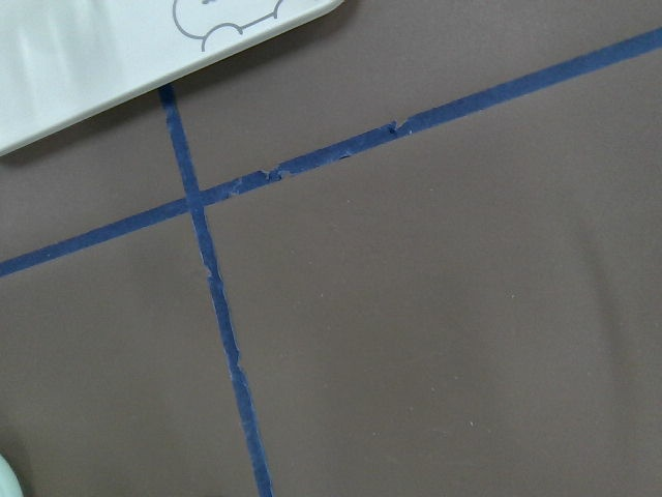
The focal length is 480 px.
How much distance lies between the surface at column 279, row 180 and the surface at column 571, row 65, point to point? 171 mm
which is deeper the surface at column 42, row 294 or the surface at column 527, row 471 the surface at column 42, row 294
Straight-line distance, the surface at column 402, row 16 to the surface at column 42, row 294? 294 mm
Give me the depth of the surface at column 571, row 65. 252 mm
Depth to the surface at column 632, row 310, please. 241 mm
